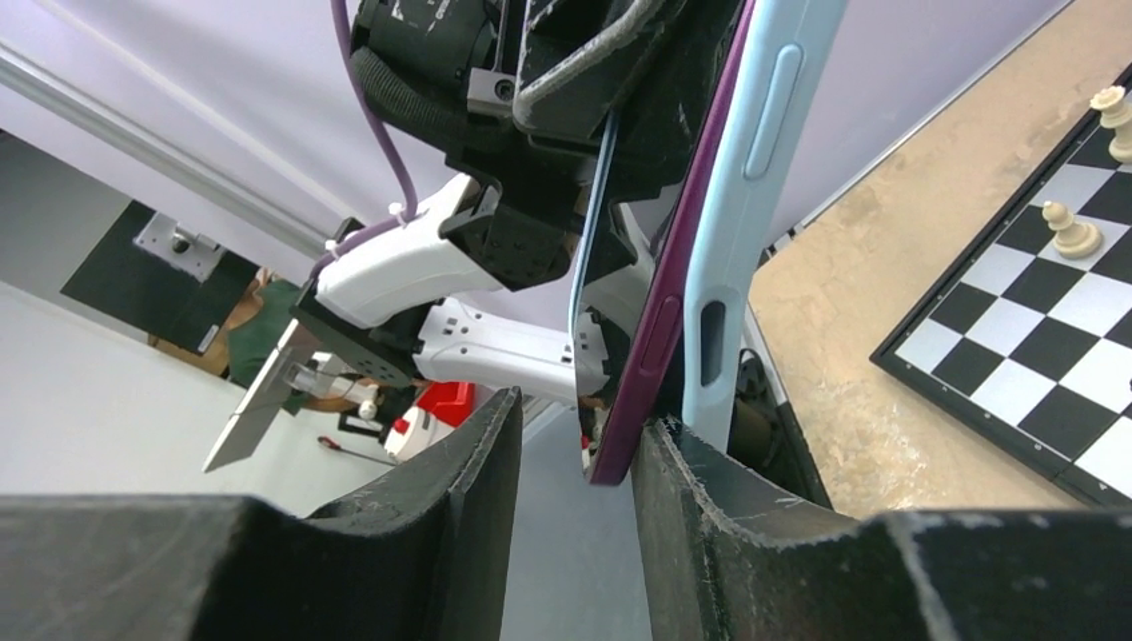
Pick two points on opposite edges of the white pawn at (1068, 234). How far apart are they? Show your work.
Actual size ≈ 3.9 cm
Opposite edges: (1043, 217), (1093, 250)
Size in pixels = √((1093 - 1043)² + (250 - 217)²) = 60 px
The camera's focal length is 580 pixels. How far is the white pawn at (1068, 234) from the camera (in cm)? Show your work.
Depth = focal length · actual size / size in pixels = 580 · 3.9 / 60 = 37.7 cm
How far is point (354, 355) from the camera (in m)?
0.478
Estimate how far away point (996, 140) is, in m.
0.496
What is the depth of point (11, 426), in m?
2.081
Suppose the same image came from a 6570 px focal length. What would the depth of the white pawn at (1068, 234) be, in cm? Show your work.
Depth = focal length · actual size / size in pixels = 6570 · 3.9 / 60 = 427.1 cm
